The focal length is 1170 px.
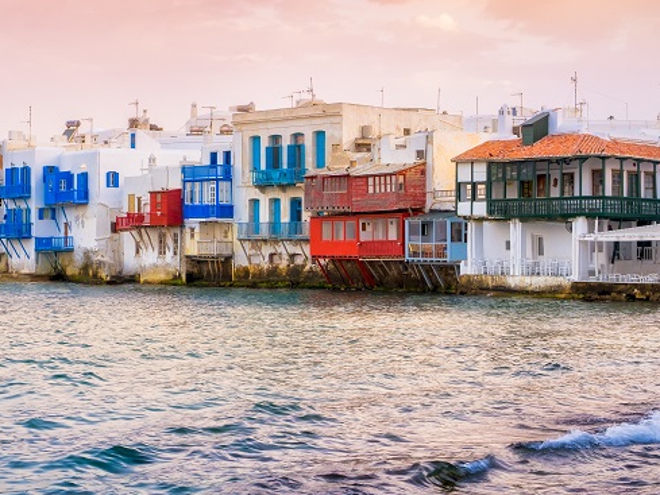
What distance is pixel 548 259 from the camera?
51.5 metres

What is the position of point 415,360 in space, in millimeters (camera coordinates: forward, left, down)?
(26907, -1929, 2583)

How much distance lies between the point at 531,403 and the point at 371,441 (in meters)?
4.55

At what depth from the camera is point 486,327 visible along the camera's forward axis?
118 ft

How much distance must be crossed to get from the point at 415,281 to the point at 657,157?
1260 cm

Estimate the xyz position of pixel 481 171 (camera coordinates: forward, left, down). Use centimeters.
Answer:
(5365, -685, -344)

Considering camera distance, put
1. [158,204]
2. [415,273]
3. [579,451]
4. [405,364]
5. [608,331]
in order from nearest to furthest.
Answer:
1. [579,451]
2. [405,364]
3. [608,331]
4. [415,273]
5. [158,204]

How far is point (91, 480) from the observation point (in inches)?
539

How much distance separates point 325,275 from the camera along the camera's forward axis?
61012 mm

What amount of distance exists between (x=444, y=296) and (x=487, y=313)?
11508mm

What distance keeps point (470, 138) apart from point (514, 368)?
34.7 m

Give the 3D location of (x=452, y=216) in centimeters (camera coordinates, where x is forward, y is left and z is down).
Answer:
(5534, -574, -146)

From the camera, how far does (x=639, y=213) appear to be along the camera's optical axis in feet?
168

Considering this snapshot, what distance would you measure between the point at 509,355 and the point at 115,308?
80.1 ft

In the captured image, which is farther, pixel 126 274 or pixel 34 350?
pixel 126 274

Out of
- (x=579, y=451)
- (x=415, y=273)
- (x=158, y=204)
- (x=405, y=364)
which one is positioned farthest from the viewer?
(x=158, y=204)

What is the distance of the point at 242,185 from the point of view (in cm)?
6707

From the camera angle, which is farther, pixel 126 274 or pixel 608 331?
pixel 126 274

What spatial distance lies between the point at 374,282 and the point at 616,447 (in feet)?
142

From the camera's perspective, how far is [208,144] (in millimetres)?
70301

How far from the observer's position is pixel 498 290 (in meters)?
51.2

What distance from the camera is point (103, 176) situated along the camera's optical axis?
7436 cm
